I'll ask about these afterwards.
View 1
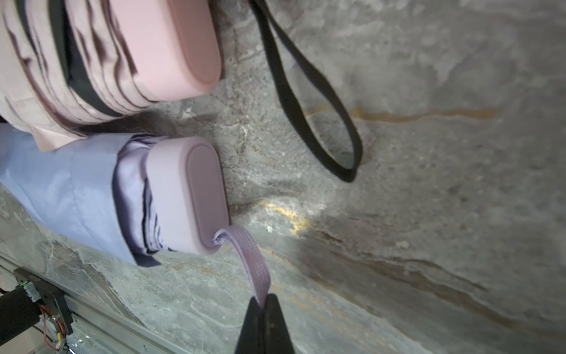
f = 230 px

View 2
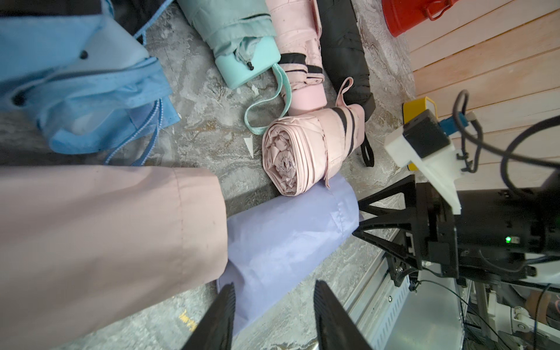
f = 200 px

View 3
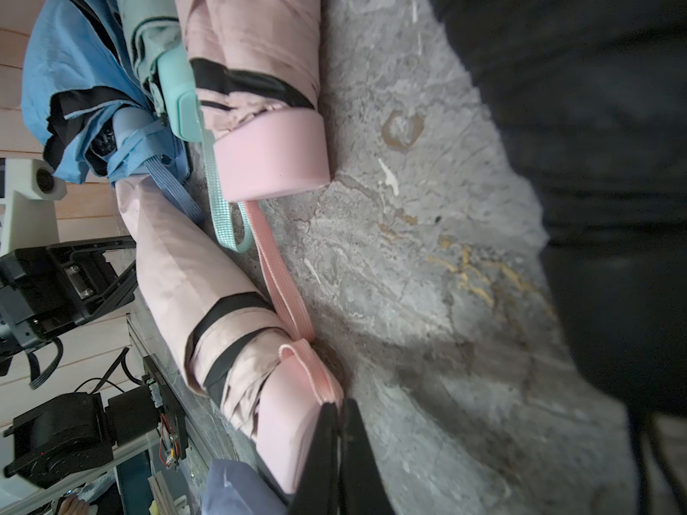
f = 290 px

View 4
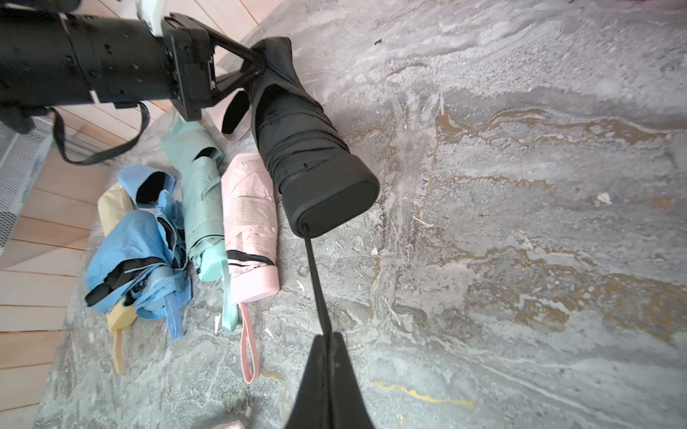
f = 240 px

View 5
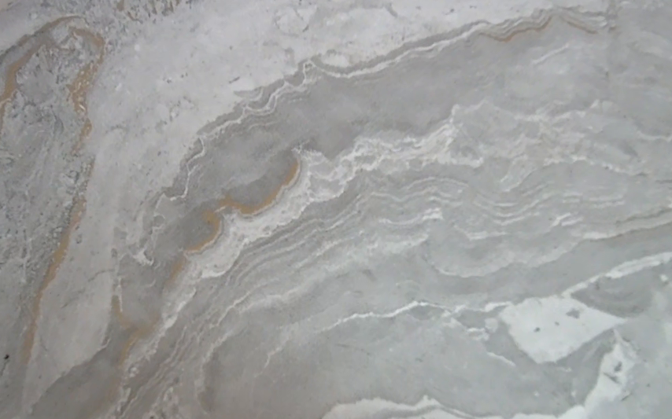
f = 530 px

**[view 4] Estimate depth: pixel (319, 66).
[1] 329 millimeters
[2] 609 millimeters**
1

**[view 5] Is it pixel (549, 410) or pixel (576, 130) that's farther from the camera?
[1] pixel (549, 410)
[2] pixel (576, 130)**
2

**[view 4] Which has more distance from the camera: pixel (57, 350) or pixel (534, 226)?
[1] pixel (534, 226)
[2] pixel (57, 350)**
2

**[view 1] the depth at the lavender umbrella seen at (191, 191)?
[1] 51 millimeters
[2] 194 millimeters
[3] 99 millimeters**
3

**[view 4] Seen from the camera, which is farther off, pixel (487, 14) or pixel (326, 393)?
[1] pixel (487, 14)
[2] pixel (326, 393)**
1

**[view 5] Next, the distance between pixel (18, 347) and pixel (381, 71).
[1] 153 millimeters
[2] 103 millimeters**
1

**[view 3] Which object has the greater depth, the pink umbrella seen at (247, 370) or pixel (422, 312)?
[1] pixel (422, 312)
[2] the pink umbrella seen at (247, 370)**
2

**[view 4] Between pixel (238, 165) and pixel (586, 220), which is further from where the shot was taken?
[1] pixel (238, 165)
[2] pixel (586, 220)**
1

